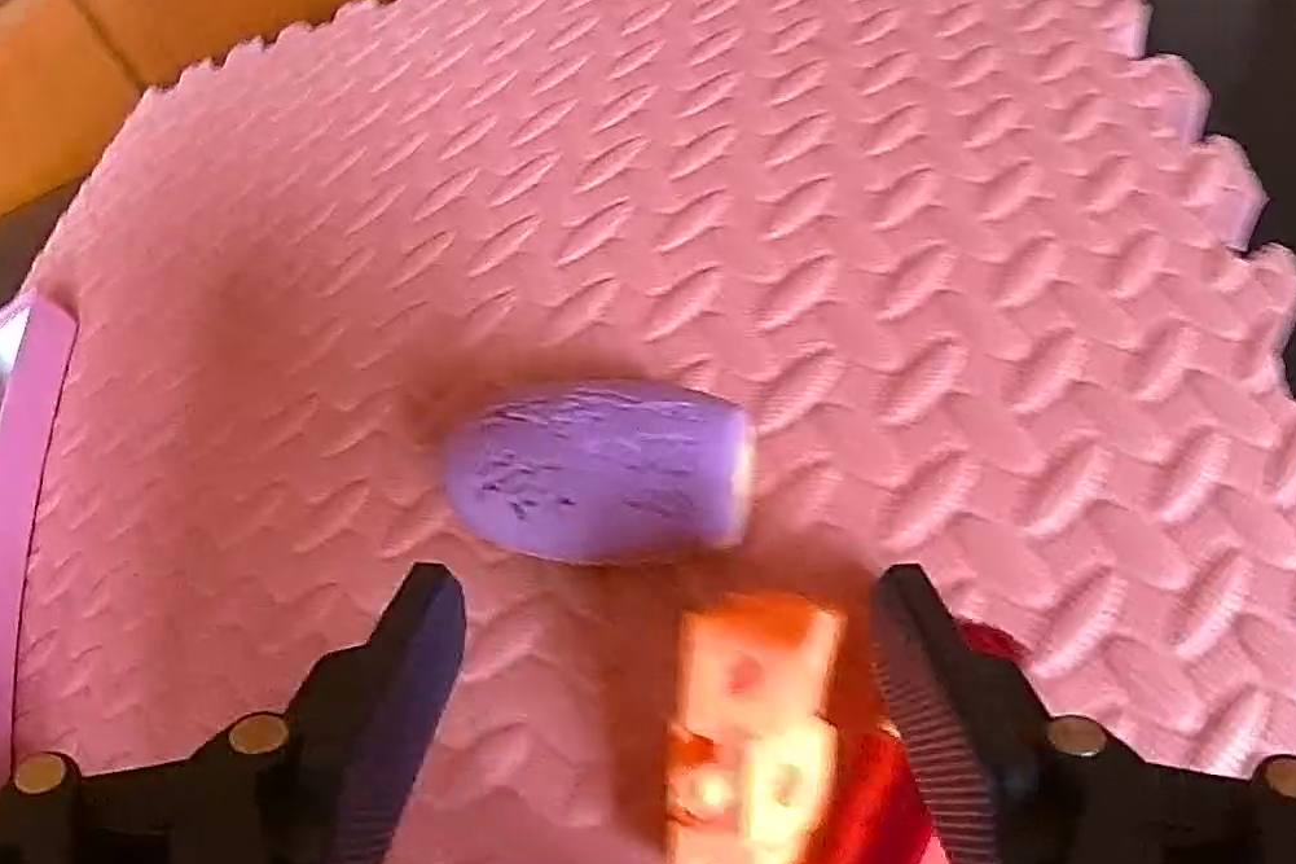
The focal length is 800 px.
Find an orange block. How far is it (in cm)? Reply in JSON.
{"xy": [758, 659], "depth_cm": 11.9}
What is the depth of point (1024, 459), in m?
0.168
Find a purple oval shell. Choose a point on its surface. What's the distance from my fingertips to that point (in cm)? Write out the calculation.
Where the fingertips would meet: pixel (673, 583), depth ~ 12.9 cm
Purple oval shell: pixel (585, 473), depth ~ 16.4 cm
Forward = object depth - fingertip depth = 16.4 - 12.9 = 3.5 cm
Right of the fingertips ~ -1.8 cm
Down from the fingertips ~ -1.4 cm
Total distance = sqrt(forward**2 + right**2 + down**2) = sqrt(3.5**2 + (-1.8)**2 + (-1.4)**2) = 4.2 cm
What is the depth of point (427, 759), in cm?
16.2
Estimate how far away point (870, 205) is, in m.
0.223
